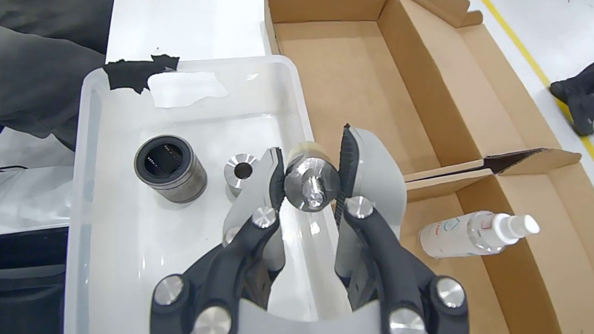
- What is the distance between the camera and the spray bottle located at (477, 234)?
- 23.0 centimetres.
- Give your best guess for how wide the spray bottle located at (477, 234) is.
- 4.2 centimetres.
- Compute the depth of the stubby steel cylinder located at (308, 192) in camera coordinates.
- 11.3 centimetres.
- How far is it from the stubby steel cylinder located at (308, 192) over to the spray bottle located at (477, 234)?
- 19.8 centimetres.
